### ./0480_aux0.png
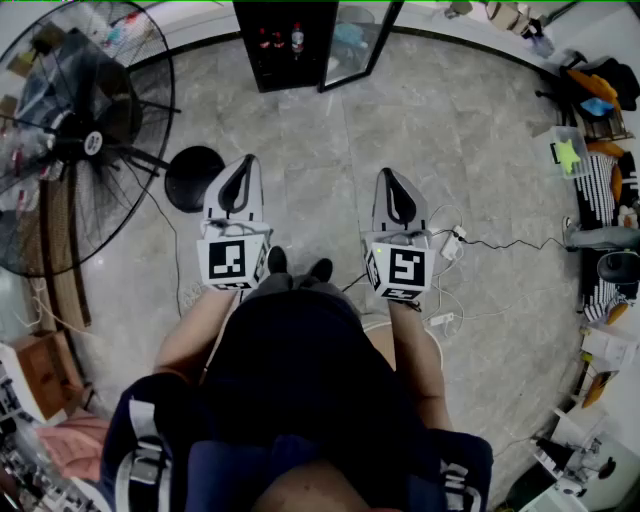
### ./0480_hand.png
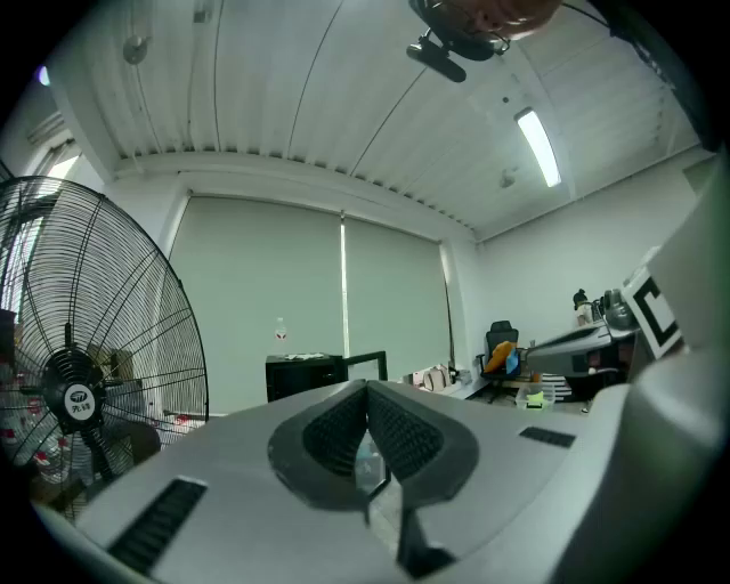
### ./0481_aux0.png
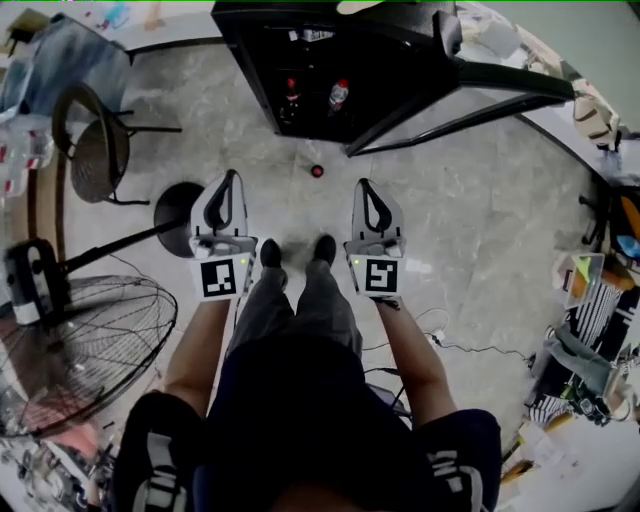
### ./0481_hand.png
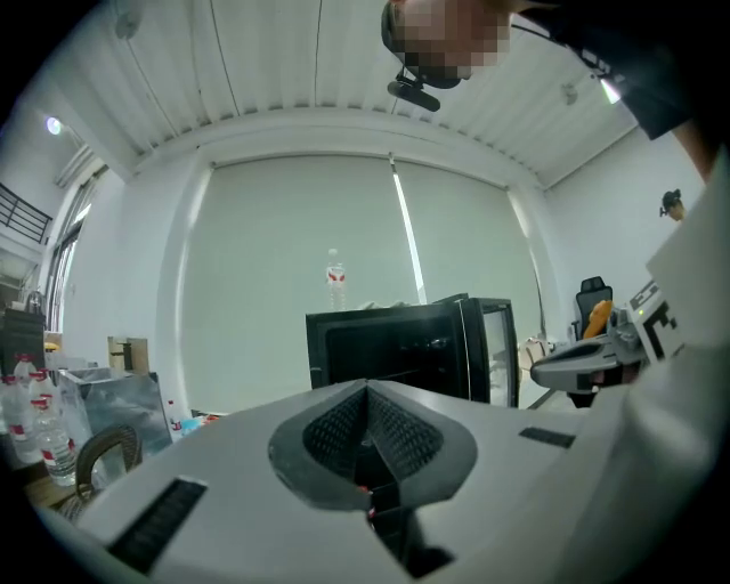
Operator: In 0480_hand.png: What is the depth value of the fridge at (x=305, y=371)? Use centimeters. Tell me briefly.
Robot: Around 84 cm.
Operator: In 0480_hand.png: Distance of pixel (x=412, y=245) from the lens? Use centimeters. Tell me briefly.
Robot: 248 cm, roughly.
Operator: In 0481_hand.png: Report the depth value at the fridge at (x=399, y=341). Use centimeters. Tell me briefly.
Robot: Looks like 43 cm.
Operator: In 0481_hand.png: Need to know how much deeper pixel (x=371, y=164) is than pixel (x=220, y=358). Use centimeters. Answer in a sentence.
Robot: Pixel (x=371, y=164) is 51 cm farther back.
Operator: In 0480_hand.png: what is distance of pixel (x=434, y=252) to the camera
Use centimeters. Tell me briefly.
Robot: Looks like 269 cm.
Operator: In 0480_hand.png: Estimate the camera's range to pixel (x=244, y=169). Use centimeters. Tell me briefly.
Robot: 136 cm.
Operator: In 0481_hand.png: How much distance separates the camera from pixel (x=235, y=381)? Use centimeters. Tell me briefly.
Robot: 91 cm, roughly.
